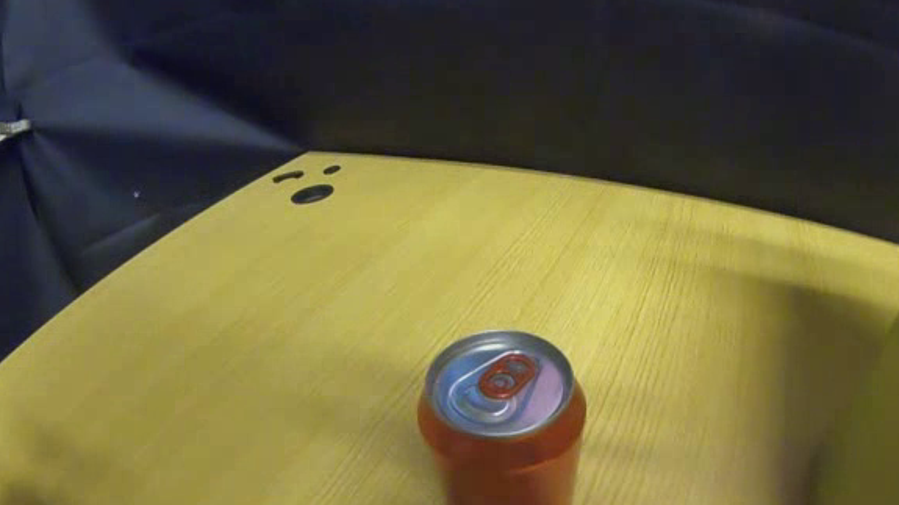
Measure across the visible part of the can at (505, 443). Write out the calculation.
Actual size ≈ 5.5 cm
Endpoints: (427, 443), (580, 443)
Size in the image = 580 - 427 = 153 px
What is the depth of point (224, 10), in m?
0.42
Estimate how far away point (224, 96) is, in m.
0.56
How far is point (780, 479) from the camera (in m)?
0.25
